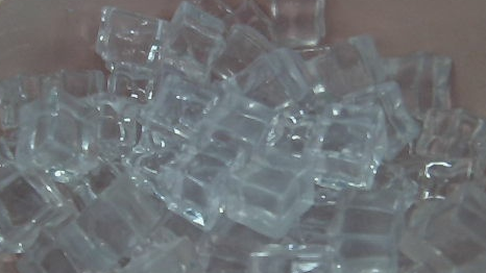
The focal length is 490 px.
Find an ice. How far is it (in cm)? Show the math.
Pixel: (296, 6)
Edge pixels: (273, 18), (323, 14)
Span in pixels = √((323 − 273)² + (18 − 14)²) = 50 px
Actual span ≈ 2.3 cm
Distance from the camera = focal length × actual span / span in pixels = 490 × 2.3 / 50 = 22.5 cm
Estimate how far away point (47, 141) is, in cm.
16.7
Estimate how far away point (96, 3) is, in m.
0.211
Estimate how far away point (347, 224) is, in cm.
15.9
